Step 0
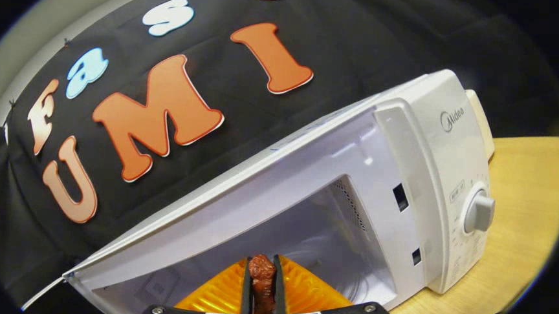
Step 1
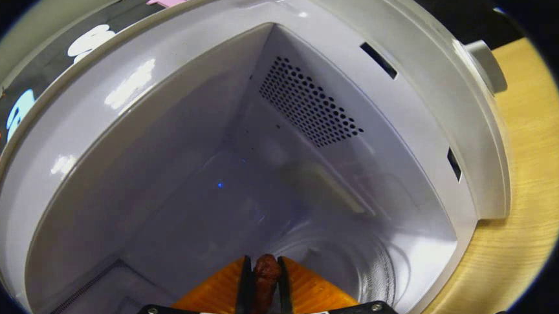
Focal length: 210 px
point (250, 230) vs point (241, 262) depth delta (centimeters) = 18
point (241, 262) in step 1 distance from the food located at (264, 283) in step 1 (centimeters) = 2
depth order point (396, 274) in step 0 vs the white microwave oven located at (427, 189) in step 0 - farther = point (396, 274) in step 0
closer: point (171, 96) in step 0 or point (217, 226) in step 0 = point (217, 226) in step 0
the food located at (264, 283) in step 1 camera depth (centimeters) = 10
